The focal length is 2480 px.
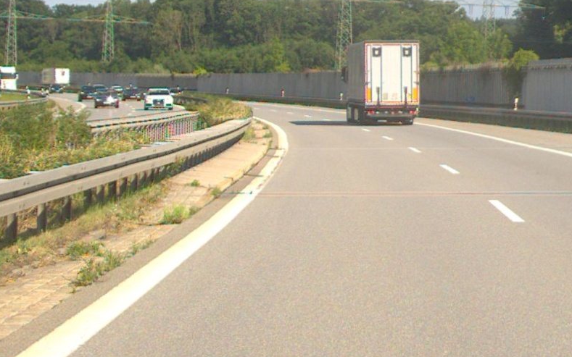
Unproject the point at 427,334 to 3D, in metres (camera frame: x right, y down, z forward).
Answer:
(0.90, 0.99, 15.87)

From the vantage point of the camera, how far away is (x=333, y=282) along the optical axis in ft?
65.3

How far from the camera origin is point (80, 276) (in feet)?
68.1

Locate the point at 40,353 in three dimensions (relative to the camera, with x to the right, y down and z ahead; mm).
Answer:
(-1423, 1014, 14595)

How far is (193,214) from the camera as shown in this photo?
30.1 metres

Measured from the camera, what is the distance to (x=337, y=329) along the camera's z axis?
1601 cm

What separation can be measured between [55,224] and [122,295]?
23.2ft

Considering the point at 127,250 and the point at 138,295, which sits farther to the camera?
the point at 127,250

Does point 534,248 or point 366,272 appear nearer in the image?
point 366,272

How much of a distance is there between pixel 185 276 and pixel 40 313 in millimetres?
3592

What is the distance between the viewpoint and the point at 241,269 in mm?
21686

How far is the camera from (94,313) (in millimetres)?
17125

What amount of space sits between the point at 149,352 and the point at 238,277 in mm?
5939

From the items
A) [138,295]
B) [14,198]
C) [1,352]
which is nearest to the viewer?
[1,352]

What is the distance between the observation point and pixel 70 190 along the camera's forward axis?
22973 millimetres

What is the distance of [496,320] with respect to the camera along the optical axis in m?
16.7

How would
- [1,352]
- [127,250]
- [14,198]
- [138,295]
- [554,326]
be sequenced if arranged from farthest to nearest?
[127,250], [14,198], [138,295], [554,326], [1,352]

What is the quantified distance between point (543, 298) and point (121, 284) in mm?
3441

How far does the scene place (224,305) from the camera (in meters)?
18.0

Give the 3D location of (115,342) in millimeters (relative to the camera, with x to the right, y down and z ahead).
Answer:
(-1033, 990, 15179)

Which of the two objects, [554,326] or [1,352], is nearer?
[1,352]

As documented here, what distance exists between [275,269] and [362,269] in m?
0.75

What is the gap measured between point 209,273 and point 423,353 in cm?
633
